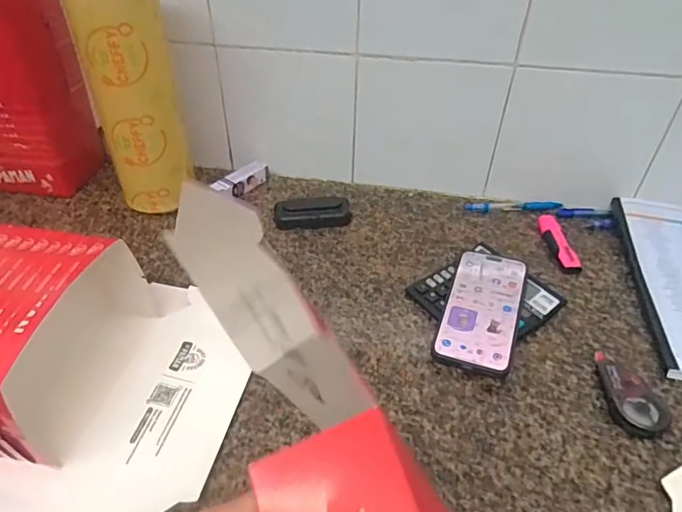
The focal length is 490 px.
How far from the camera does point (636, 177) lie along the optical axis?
0.696m

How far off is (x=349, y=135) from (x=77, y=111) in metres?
0.402

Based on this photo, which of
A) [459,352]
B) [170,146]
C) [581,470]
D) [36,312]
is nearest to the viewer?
[36,312]

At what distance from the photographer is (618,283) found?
61.6cm

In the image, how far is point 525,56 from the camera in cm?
62.1

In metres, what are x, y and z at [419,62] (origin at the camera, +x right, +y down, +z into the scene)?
(0.103, -0.256, 0.657)

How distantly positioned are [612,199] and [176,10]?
66.1 centimetres

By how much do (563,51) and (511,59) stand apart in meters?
0.060

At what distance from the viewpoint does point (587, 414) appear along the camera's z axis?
0.480 m

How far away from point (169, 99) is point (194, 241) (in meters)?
0.410

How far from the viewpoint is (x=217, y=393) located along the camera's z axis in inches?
18.86

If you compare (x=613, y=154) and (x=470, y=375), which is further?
(x=613, y=154)

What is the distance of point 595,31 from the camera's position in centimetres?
59.2

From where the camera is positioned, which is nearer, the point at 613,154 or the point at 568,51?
the point at 568,51

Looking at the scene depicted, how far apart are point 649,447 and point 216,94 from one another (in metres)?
0.687

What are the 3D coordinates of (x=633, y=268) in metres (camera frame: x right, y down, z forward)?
(0.363, 0.015, 0.627)

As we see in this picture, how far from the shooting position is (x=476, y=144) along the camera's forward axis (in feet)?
2.342

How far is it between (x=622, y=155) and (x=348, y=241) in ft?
1.297

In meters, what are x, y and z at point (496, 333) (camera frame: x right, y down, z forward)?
(0.163, 0.081, 0.526)

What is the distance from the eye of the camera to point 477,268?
0.594 meters

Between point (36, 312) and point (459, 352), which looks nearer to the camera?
point (36, 312)

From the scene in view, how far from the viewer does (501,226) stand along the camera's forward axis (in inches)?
27.64

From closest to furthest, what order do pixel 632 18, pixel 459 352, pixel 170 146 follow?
1. pixel 459 352
2. pixel 632 18
3. pixel 170 146
